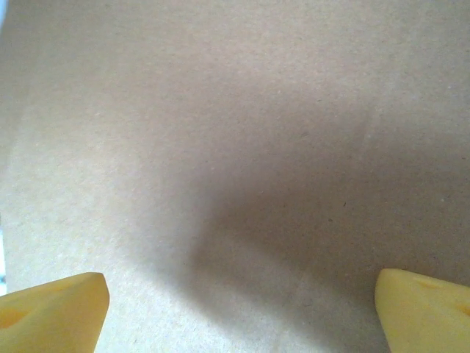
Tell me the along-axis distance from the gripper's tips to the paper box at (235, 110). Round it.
5 cm
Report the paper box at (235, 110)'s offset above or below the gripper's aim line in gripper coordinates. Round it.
up: 4 cm
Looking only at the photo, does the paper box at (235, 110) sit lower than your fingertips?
no
